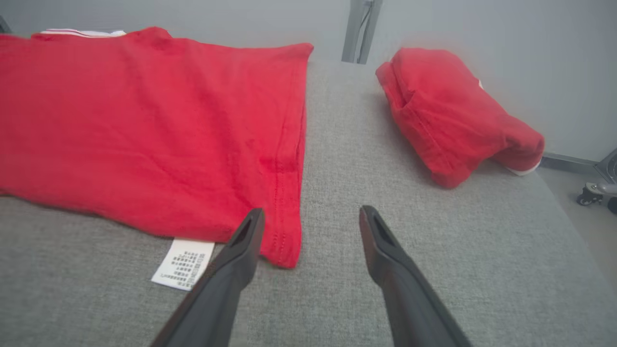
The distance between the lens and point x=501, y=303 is 146 millimeters.
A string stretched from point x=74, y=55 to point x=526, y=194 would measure 498 millimeters.
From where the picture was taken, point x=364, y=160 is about 209 millimeters away.
